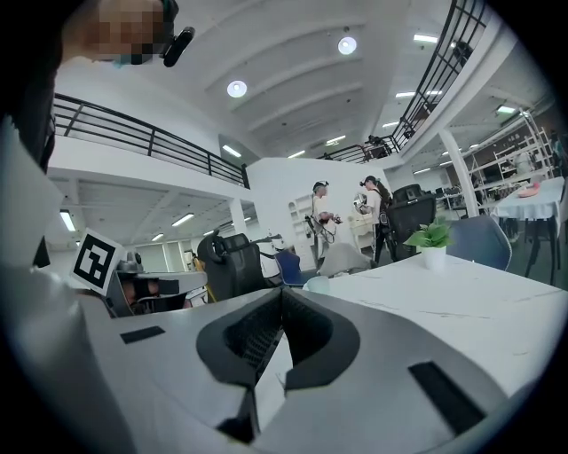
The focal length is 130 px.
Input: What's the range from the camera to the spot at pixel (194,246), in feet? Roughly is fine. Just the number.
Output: 22
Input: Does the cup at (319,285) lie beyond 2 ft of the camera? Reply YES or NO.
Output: NO
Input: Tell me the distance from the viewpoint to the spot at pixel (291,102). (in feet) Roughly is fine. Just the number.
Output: 14
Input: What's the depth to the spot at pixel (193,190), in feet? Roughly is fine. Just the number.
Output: 8
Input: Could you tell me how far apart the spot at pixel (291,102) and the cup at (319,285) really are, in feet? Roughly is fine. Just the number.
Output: 20
